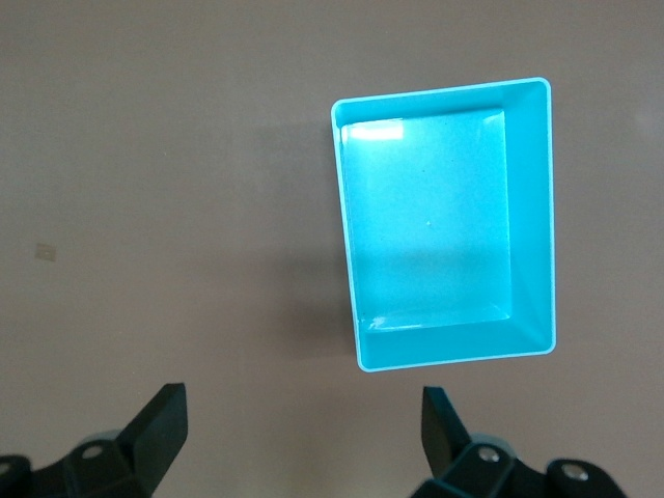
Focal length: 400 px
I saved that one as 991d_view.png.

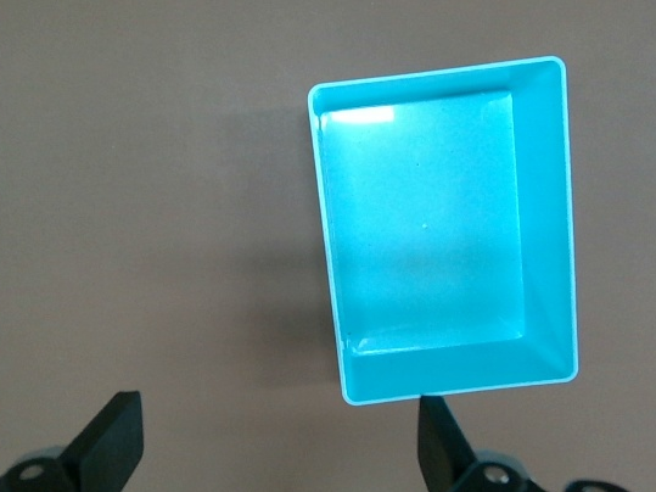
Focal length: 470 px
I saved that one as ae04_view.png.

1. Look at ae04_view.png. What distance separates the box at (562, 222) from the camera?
47 cm
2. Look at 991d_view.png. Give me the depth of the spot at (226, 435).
61 cm
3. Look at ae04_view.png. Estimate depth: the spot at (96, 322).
56 cm
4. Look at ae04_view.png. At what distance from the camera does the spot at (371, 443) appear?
60 cm
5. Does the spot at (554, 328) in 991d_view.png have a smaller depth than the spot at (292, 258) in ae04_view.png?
yes
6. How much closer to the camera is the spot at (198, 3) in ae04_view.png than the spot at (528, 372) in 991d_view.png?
8 cm
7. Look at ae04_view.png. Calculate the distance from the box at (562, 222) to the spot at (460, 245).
12 cm
